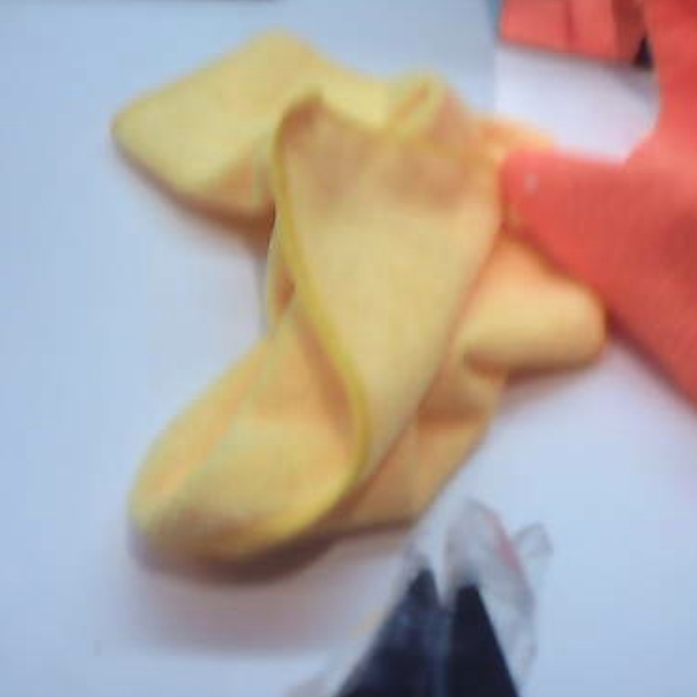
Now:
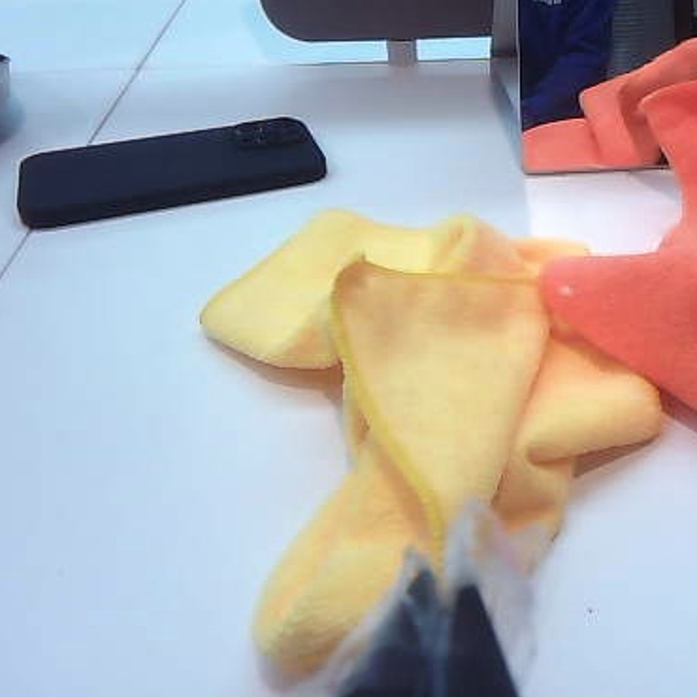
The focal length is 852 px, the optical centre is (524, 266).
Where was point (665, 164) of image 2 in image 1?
[646, 66]
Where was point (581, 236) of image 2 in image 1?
[547, 124]
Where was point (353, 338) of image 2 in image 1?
[293, 188]
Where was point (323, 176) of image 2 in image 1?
out of view
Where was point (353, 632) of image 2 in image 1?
[247, 524]
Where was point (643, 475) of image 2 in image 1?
[575, 396]
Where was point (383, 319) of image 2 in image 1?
[328, 176]
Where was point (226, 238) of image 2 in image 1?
[153, 38]
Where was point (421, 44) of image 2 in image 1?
out of view
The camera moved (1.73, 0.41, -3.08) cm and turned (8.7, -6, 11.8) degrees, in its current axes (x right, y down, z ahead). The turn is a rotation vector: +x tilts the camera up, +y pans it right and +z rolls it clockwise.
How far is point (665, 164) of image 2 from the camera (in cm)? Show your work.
Match in image 1: (646, 66)
Lens distortion: small
With the camera's turn undone = (646, 66) rotated by (-8.7, 6, -11.8) degrees = (704, 166)
Disparity in x = 704 − 665 = 39 px
Pixels from centre = 704 − 524 = 180 px
Depth = (focal length × move right − pixels from centre × move ahead) / disparity = (852 × 1.73 − 180 × (-3.08)) / 39 = (1473.96 − (-554.4)) / 39 = 2028.36 / 39 = 52.0 cm
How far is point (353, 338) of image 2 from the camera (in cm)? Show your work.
Match in image 1: (293, 188)
Lens distortion: small
With the camera's turn undone = (293, 188) rotated by (-8.7, 6, -11.8) degrees = (388, 356)
Disparity in x = 388 − 353 = 35 px
Pixels from centre = 388 − 524 = -136 px
Depth = (focal length × move right − pixels from centre × move ahead) / disparity = (852 × 1.73 − (-136) × (-3.08)) / 35 = (1473.96 − 418.88) / 35 = 1055.08 / 35 = 30.1 cm
